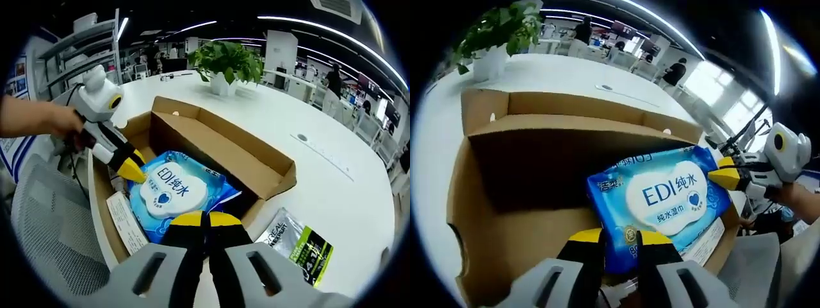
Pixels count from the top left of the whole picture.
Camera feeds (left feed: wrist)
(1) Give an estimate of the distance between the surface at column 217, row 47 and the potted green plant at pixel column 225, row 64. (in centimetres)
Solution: 9.1
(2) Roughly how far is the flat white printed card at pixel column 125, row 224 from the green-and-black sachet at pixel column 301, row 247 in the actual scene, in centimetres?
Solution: 26.0
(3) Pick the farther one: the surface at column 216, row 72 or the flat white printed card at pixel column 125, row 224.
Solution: surface at column 216, row 72
